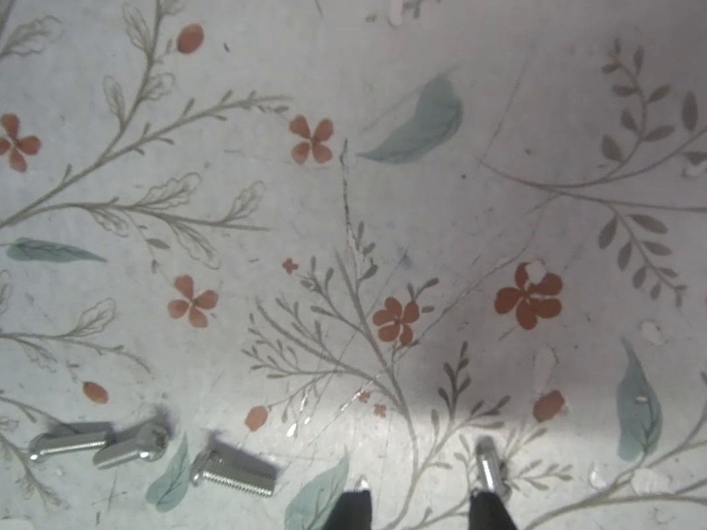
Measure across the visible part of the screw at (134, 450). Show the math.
Actual span ≈ 2.3 cm
Endpoints: (103, 469), (166, 432)
Span in pixels = √((166 − 103)² + (469 − 432)²) = 73 px
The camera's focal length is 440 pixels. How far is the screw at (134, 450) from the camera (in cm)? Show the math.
Distance from the camera = focal length × actual span / span in pixels = 440 × 2.3 / 73 = 13.9 cm
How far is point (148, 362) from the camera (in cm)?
13.2
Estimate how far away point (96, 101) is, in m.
0.120
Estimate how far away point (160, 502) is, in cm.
14.0
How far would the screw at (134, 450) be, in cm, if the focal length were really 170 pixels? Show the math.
Distance from the camera = focal length × actual span / span in pixels = 170 × 2.3 / 73 = 5.4 cm
